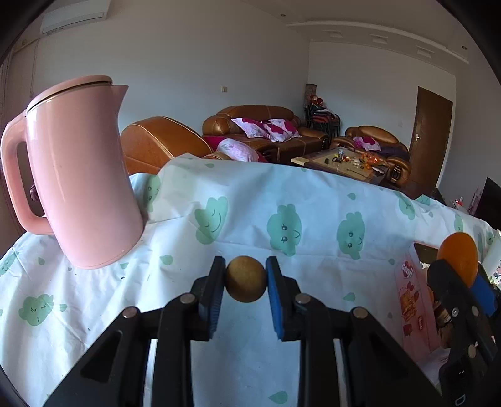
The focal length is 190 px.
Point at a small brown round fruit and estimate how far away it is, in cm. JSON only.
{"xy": [246, 274], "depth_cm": 10.4}
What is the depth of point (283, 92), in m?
3.19
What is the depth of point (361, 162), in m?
1.70
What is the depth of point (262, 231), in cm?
23.6
